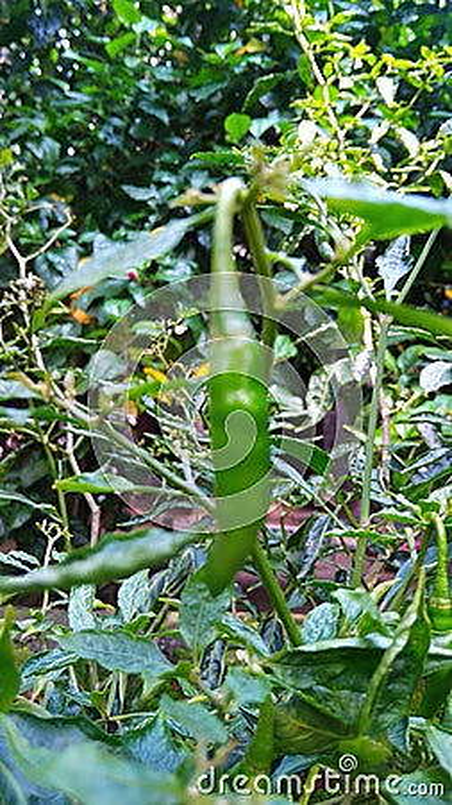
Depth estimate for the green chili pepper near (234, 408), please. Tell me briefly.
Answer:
I'd estimate 0.285 metres.
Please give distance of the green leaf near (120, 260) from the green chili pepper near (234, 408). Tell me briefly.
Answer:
Estimated: 0.047 metres.
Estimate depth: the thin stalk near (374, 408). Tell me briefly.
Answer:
The thin stalk near (374, 408) sits about 0.494 metres away.
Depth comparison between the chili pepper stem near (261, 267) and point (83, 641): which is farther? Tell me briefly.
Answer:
I think point (83, 641).
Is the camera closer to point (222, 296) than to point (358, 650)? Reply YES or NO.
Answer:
YES
